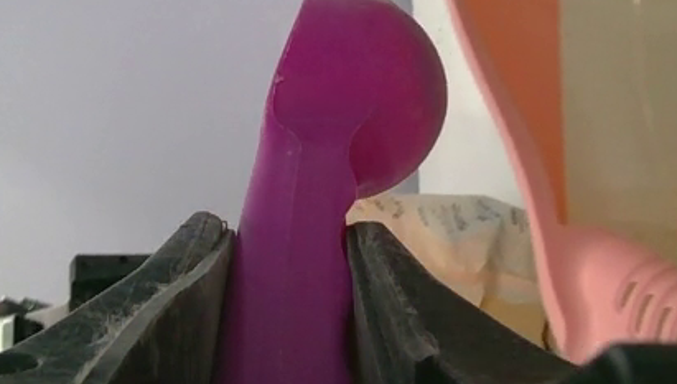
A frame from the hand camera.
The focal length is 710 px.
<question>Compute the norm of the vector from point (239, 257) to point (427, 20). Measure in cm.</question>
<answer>Roughly 77.5 cm in a straight line.</answer>
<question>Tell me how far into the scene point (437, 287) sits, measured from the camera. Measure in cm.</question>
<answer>Its depth is about 10.2 cm.</answer>
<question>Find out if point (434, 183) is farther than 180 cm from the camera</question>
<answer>nope</answer>
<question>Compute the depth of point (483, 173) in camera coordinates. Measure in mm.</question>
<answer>Approximately 709 mm.</answer>
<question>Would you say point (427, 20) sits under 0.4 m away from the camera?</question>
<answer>nope</answer>
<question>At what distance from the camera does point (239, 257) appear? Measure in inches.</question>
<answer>Close to 5.1 in.</answer>
